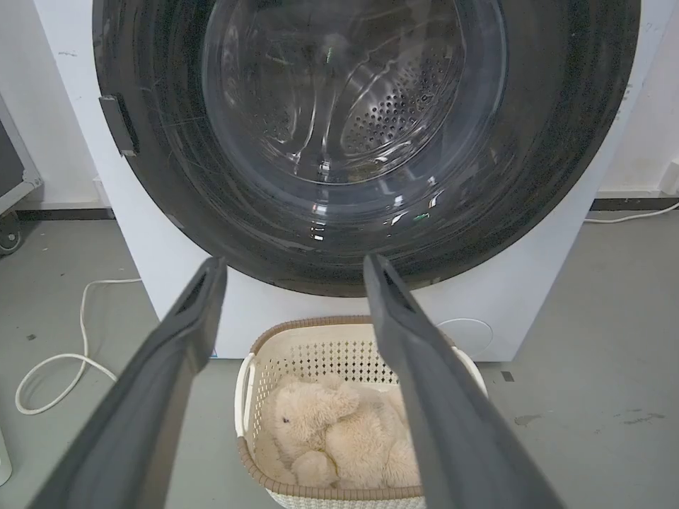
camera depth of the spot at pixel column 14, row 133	87.4 centimeters
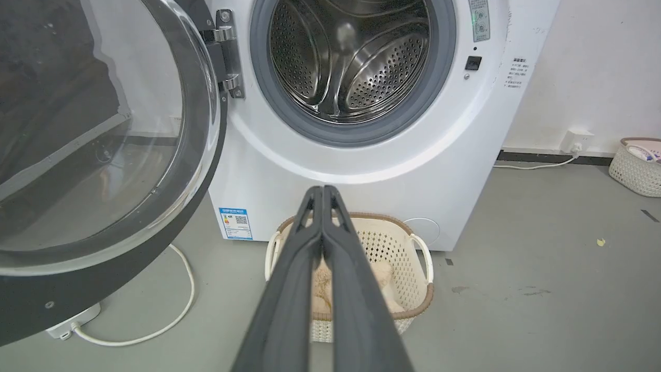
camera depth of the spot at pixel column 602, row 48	82.1 centimeters
